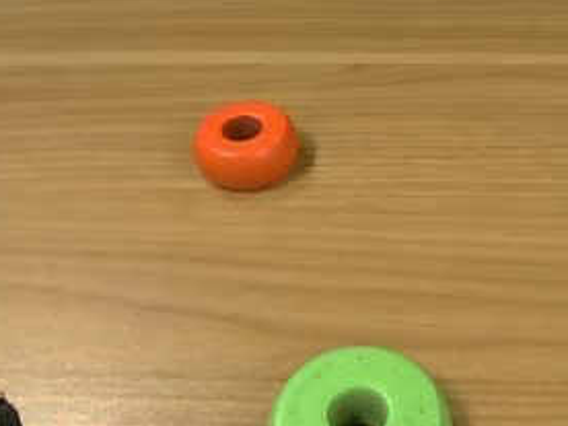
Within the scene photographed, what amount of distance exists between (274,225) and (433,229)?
0.06m

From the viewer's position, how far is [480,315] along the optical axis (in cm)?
27.7

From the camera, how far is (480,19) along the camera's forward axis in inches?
16.62

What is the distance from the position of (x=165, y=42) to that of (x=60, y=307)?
18.1 centimetres

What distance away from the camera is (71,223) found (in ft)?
1.10

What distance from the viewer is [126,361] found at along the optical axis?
0.28 metres

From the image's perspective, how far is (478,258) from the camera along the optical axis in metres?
0.30

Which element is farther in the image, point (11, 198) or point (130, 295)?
point (11, 198)

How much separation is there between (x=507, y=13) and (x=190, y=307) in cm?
24.8

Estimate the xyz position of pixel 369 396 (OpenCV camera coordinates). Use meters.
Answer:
(0.026, 0.054, 0.238)

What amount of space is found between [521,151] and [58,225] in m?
0.19

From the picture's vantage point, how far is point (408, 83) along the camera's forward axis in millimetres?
385

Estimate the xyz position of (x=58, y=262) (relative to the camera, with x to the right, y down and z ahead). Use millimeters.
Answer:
(-84, 18, 321)

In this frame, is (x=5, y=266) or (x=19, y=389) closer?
(x=19, y=389)

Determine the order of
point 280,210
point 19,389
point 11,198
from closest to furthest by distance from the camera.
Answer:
point 19,389 → point 280,210 → point 11,198

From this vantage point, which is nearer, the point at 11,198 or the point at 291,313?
the point at 291,313

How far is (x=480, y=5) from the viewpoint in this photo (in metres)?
0.43

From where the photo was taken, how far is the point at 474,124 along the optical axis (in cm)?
35.6

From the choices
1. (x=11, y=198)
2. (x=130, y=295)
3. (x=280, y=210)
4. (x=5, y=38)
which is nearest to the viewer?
(x=130, y=295)

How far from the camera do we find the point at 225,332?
286 millimetres

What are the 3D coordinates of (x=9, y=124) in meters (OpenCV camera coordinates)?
(-0.126, -0.042, 0.392)

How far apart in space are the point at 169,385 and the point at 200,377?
0.01 metres

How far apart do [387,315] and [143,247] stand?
0.10 metres
